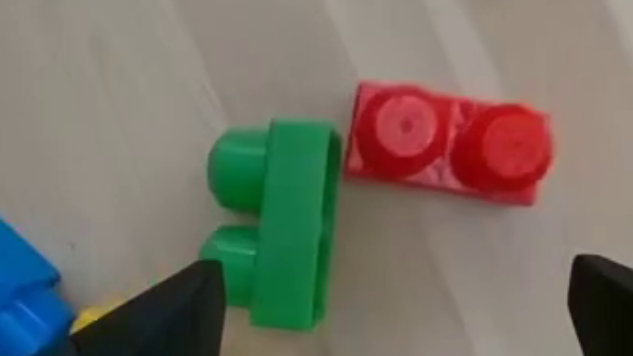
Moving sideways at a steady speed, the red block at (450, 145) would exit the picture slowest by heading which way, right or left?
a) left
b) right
a
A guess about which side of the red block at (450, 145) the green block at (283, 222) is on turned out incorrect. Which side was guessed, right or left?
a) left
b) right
b
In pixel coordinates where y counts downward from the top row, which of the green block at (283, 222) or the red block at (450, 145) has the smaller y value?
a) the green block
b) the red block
b
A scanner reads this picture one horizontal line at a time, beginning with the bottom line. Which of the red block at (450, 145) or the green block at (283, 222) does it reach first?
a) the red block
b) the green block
b
